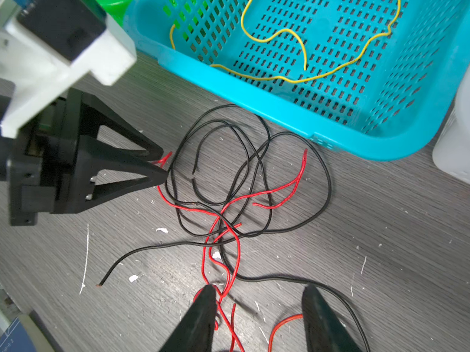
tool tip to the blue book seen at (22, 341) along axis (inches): 2.5
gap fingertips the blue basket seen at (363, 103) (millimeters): 214
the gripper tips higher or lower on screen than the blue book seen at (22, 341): higher
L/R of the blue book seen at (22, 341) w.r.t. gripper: left
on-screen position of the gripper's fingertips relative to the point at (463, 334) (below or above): above
